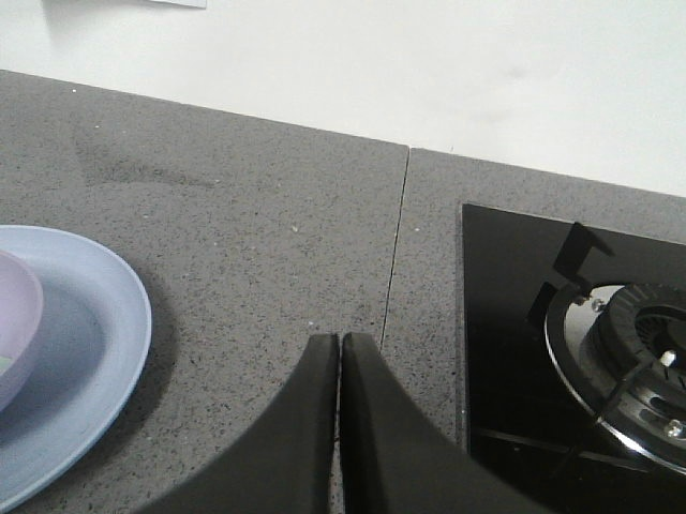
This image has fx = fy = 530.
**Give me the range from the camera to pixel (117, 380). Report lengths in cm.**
Close to 31 centimeters.

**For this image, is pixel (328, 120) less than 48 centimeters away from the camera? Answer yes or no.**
no

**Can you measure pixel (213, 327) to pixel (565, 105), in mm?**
About 408 millimeters apart.

